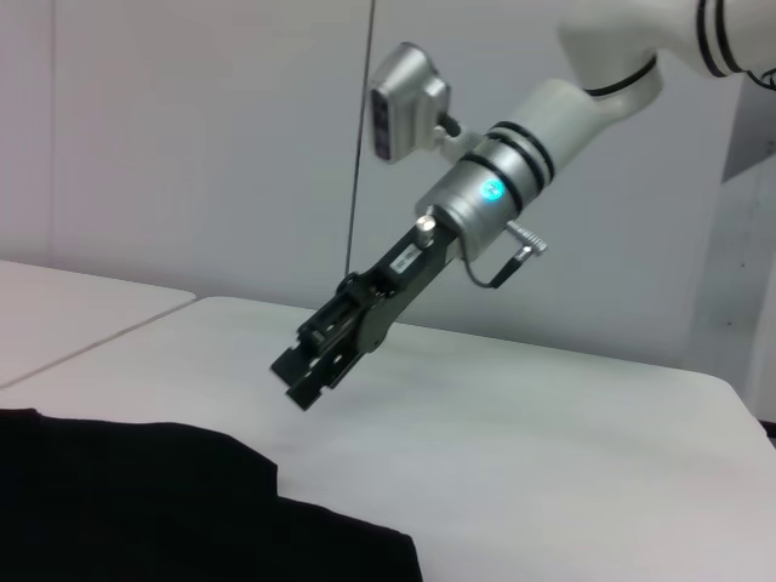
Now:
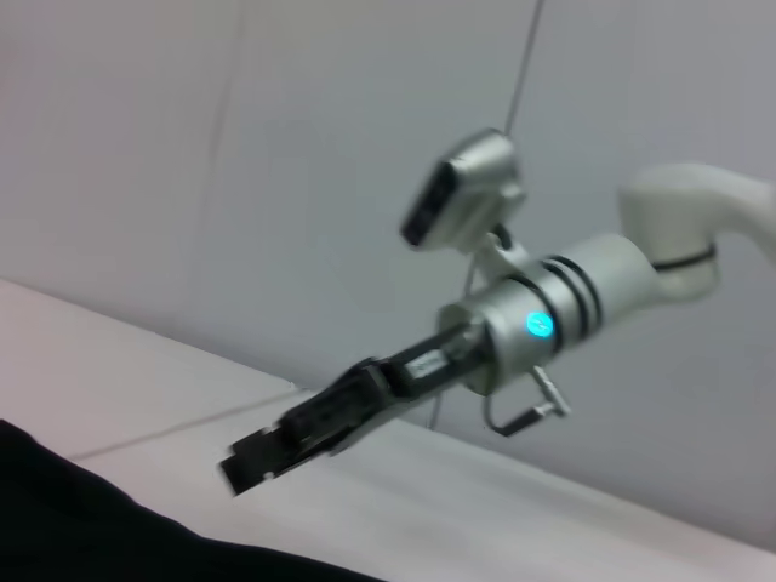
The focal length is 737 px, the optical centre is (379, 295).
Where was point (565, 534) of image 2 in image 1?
[491, 392]
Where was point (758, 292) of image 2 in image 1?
[652, 116]
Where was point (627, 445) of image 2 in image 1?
[541, 294]
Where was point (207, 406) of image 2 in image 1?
[96, 333]
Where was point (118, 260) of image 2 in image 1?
out of view
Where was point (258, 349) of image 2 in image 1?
[148, 263]
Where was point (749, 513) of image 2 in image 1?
[665, 338]
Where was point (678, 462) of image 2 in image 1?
[592, 302]
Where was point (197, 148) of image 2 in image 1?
[28, 47]
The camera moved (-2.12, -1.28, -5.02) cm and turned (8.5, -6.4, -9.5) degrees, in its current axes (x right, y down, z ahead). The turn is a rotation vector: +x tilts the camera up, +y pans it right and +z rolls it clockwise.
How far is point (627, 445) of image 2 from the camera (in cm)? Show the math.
Same point in image 1: (541, 294)
Lens distortion: small
Without the rotation = (541, 294) rotated by (-8.5, 6.4, 9.5) degrees = (621, 441)
Shift in x = 621 − 627 = -6 px, too small to triangulate
Estimated depth ≈ 85.8 cm
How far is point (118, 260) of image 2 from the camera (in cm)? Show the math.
Same point in image 1: out of view, so can't triangulate
Estimated depth ≈ 105.7 cm
